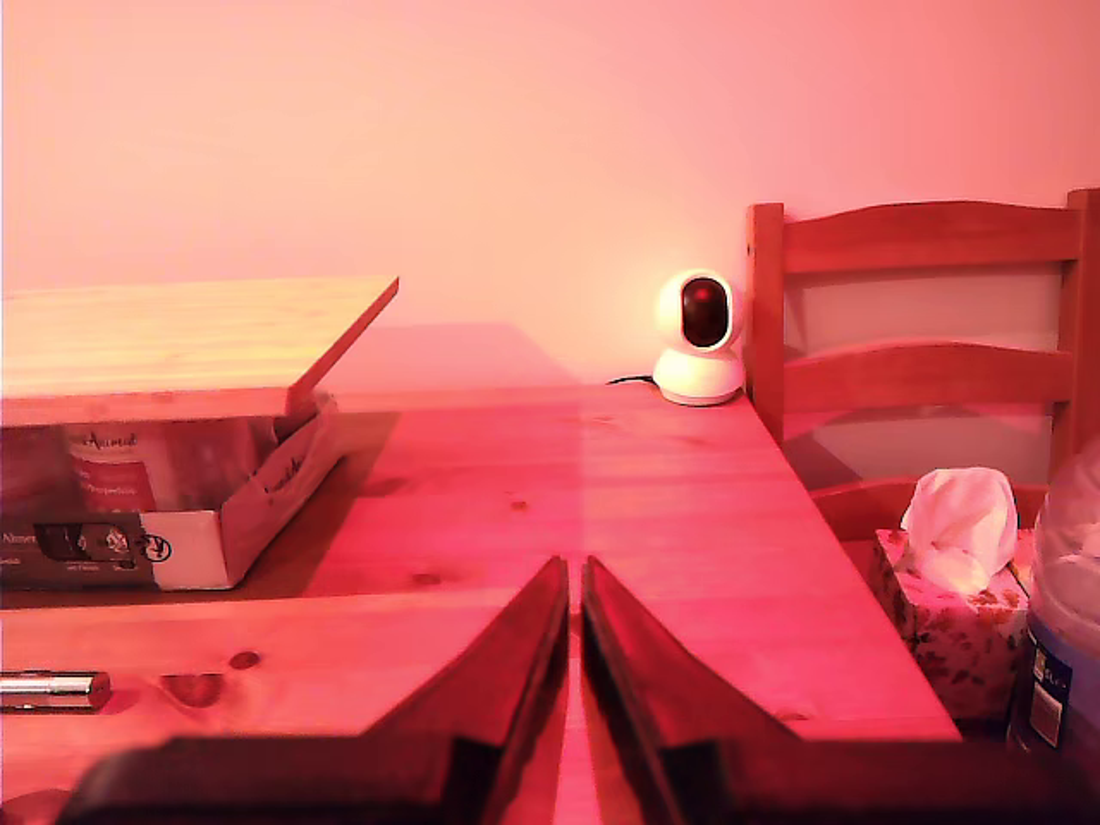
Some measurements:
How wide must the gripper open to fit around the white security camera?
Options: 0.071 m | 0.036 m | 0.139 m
0.071 m
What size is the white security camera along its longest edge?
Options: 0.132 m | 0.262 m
0.132 m
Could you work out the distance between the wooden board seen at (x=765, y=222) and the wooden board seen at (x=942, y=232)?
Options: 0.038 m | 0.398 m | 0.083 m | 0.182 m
0.182 m
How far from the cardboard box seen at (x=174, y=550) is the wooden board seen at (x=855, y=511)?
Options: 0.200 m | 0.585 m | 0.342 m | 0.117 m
0.585 m
